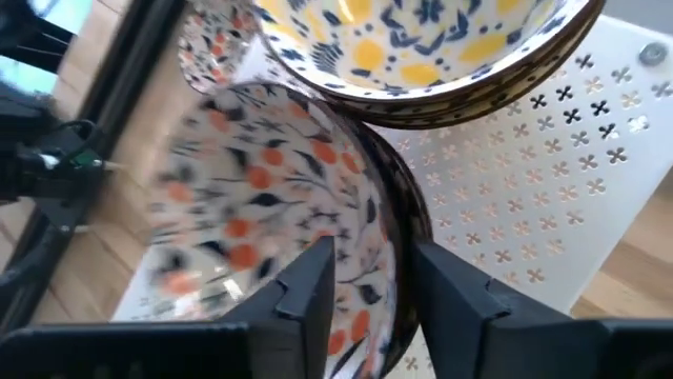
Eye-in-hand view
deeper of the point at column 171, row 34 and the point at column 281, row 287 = The point at column 171, row 34
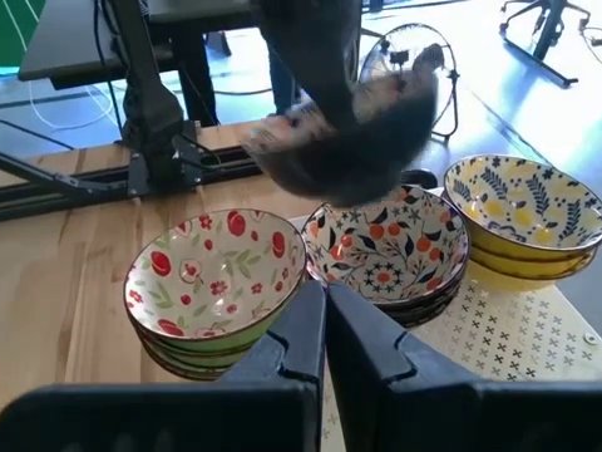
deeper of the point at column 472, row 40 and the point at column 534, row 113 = The point at column 472, row 40
